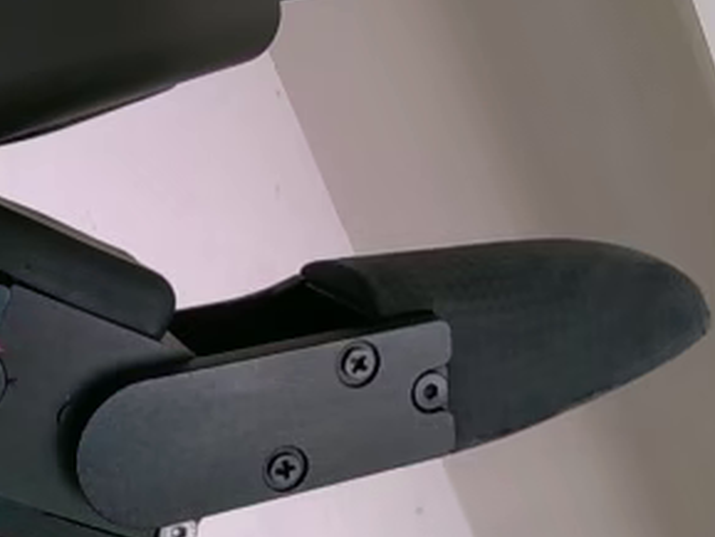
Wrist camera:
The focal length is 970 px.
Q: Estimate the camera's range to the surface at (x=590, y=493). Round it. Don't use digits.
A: fifty-nine centimetres
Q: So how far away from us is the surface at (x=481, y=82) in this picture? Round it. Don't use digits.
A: fifty-three centimetres
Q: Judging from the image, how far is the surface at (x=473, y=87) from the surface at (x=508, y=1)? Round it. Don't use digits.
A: five centimetres
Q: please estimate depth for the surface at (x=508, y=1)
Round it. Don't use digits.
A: fifty-one centimetres
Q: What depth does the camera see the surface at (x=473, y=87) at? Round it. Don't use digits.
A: fifty-four centimetres
